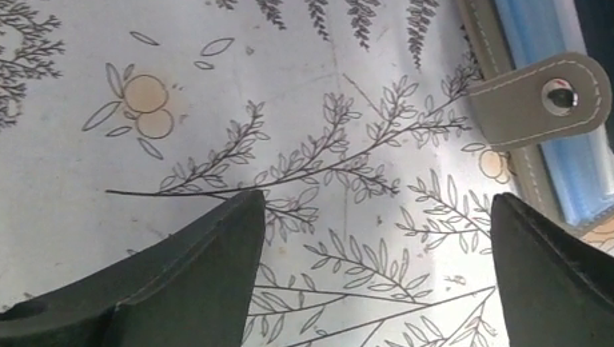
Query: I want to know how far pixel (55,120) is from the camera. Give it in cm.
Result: roughly 14.2 centimetres
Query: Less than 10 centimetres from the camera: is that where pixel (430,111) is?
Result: no
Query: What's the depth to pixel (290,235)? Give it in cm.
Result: roughly 15.9 centimetres
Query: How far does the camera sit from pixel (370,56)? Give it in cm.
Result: roughly 16.6 centimetres
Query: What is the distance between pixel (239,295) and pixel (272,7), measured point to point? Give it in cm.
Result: roughly 7.7 centimetres
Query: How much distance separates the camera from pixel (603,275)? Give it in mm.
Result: roughly 87 millimetres
